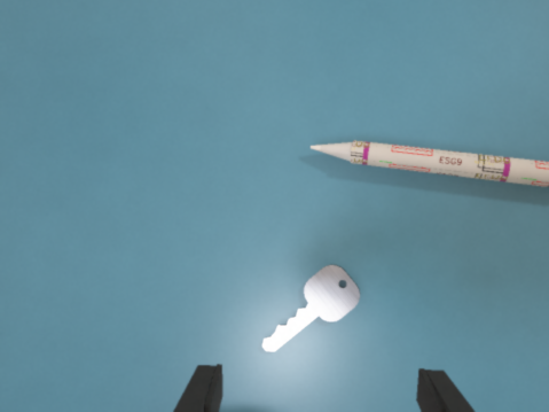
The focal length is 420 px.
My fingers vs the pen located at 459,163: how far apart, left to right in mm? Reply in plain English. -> 63 millimetres to the right to line up with the pen located at 459,163.
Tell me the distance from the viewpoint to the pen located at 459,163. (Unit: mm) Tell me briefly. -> Roughly 183 millimetres.
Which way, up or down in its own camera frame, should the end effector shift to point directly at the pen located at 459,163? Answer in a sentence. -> Nudge it up.
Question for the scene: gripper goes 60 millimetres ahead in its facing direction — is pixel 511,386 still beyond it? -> nope
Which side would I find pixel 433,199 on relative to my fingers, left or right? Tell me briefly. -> Hmm, right.
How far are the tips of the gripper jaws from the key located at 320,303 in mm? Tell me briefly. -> Roughly 64 millimetres.
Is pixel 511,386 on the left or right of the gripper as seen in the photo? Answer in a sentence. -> It's right for pixel 511,386.
